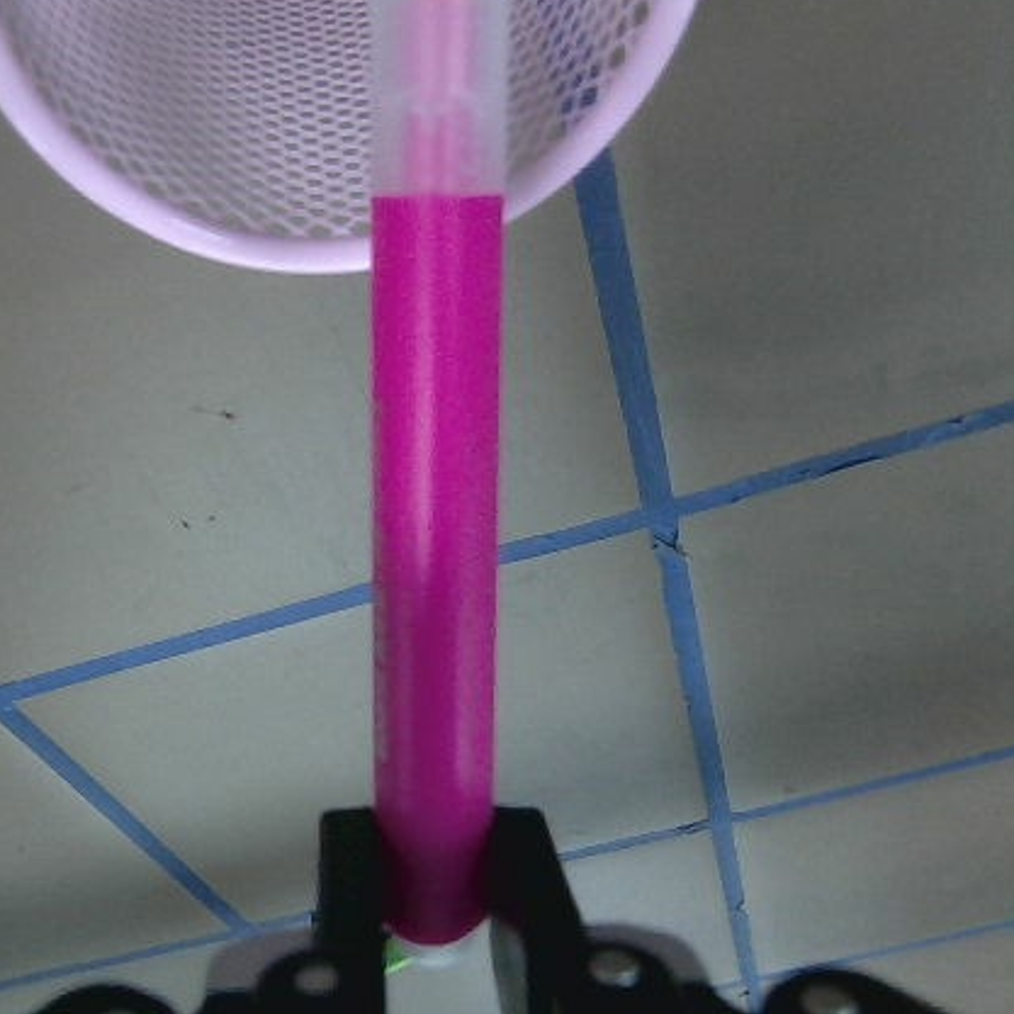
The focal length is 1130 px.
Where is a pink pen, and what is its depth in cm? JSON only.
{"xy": [438, 524], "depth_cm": 12.5}
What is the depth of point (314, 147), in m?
0.175
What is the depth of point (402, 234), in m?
0.117
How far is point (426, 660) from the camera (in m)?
0.132
